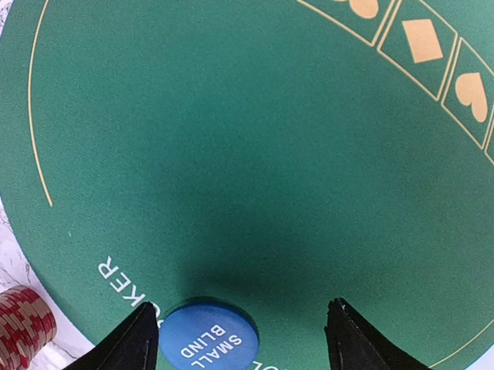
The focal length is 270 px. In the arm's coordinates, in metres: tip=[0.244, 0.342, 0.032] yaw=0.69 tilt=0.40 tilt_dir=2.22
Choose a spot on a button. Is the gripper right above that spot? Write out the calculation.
Button: pixel (203, 335)
Where the gripper would land: (242, 295)
Offset right in the image ≈ -0.018 m
Offset up in the image ≈ -0.020 m
Image right, in the arm's axes = (cos(yaw), sin(yaw)) = (cos(0.69), sin(0.69)) = (0.771, 0.637)
Image up, in the arm's axes = (-sin(yaw), cos(yaw)) = (-0.637, 0.771)
Move = offset right × image right + offset up × image up = -0.018 × (0.771, 0.637) + (-0.020) × (-0.637, 0.771) = (-0.001, -0.027) m
New position = tip + move = (0.244, 0.342) + (-0.001, -0.027) = (0.243, 0.315) m
Distance to move = √((-0.001)² + (-0.027)²) = 0.027 m
Lined up (within 0.02 m)? 0.027 ≥ 0.02, so no
